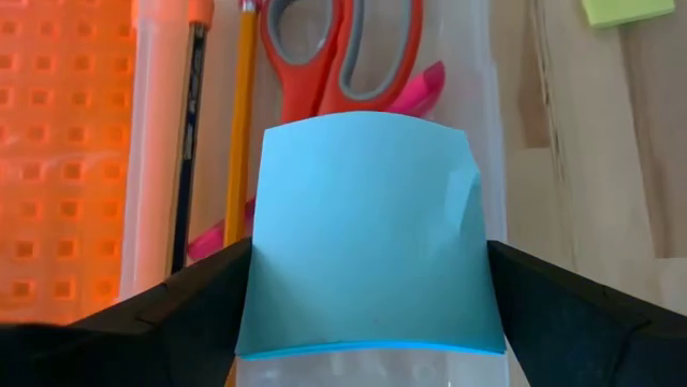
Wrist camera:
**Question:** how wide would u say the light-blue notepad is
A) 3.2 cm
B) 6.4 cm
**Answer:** B

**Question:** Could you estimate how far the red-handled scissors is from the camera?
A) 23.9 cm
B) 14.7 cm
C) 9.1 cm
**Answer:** B

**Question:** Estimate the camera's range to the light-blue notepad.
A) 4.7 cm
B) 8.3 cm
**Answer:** B

